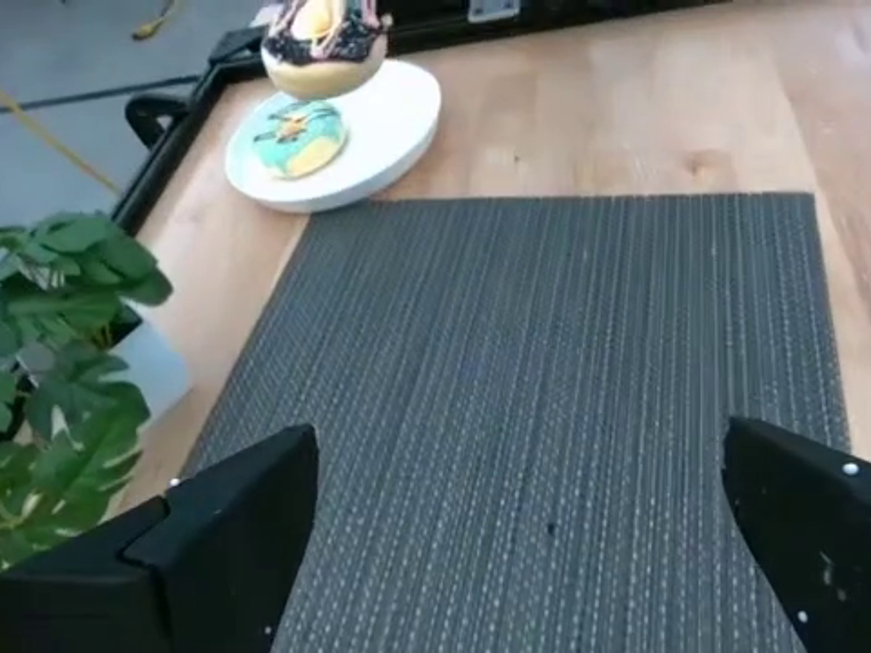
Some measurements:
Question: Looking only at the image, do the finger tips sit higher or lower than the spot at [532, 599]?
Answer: higher

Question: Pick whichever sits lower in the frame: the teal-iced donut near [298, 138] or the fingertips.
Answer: the fingertips

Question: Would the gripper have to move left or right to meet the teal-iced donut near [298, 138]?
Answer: left

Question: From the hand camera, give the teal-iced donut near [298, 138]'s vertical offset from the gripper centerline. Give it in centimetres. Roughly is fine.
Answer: up 4cm

